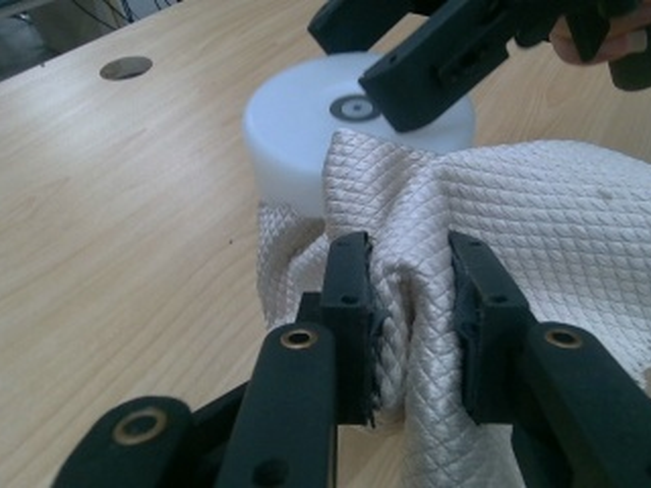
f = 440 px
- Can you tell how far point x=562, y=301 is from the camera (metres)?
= 0.093
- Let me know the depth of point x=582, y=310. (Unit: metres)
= 0.093
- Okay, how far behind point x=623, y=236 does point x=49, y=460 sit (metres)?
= 0.115
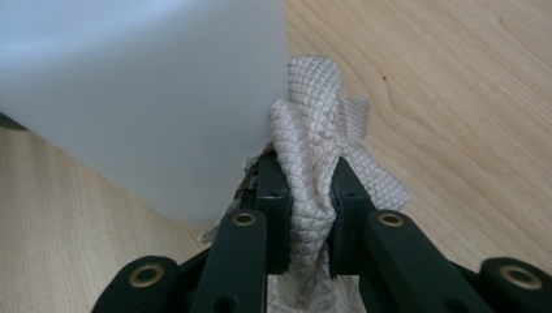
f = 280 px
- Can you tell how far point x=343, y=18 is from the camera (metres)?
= 0.213
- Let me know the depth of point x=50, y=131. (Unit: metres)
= 0.068
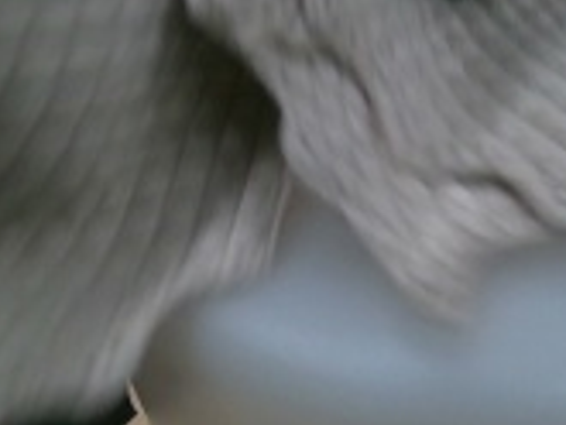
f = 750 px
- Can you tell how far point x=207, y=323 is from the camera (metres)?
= 0.063
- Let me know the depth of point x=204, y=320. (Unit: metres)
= 0.063
